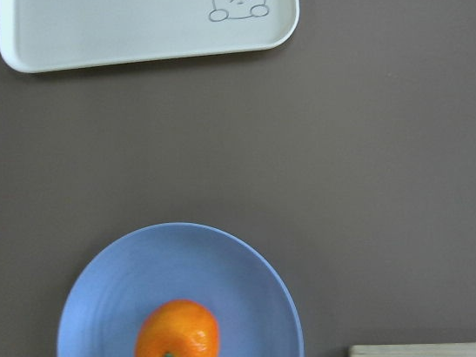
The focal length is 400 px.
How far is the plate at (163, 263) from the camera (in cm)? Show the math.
True size ≈ 19.7 cm
Opposite edges: (71, 289), (286, 289)
Apparent size = 286 - 71 = 215 px
Distance from the camera = focal length · true size / apparent size = 400 · 19.7 / 215 = 36.7 cm
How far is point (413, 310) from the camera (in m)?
0.37
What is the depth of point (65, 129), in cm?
41.4
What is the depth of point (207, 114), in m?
0.40
